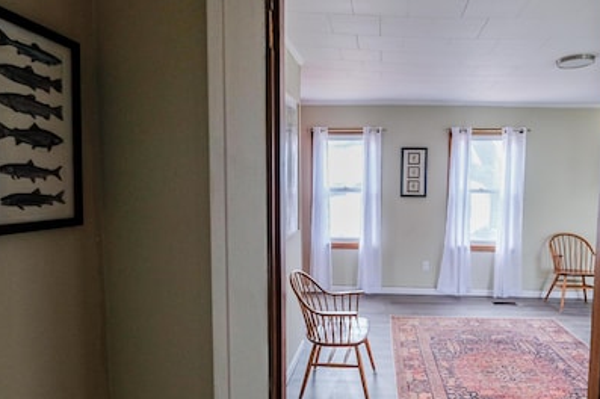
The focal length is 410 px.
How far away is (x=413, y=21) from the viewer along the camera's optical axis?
226 cm

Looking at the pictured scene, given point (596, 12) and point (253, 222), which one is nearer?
point (253, 222)

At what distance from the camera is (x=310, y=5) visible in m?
2.11

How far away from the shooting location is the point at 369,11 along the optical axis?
84.7 inches

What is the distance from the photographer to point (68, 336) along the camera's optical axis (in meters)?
1.00

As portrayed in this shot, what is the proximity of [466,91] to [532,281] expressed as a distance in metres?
2.59

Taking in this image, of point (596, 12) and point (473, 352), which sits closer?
point (596, 12)

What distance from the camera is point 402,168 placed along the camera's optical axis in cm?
509

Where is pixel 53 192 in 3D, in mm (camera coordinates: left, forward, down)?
(520, 958, -10)

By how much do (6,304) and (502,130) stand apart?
16.7 ft

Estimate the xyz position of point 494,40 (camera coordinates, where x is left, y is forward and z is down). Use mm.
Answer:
(-1210, 2495, -978)

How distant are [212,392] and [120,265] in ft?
1.29

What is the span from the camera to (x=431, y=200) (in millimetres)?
5041

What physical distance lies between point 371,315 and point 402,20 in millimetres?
3136

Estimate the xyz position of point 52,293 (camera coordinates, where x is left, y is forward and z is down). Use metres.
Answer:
(0.53, 0.96, 0.21)

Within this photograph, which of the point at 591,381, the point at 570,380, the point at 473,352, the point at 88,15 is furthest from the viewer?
the point at 473,352

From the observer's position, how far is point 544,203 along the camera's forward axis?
4.83m

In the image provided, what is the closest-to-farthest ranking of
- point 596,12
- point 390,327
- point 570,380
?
1. point 596,12
2. point 570,380
3. point 390,327

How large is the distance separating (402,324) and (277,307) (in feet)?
11.2

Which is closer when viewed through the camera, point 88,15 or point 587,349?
point 88,15

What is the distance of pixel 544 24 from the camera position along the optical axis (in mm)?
2197

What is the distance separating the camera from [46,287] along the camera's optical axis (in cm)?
94

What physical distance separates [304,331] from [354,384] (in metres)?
0.77
